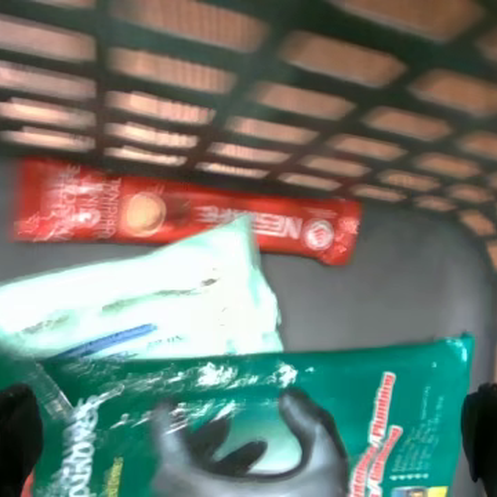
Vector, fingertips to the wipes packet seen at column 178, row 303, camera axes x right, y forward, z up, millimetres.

(-35, 104, 10)

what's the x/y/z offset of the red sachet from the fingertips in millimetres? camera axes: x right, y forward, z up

(-72, 91, 52)

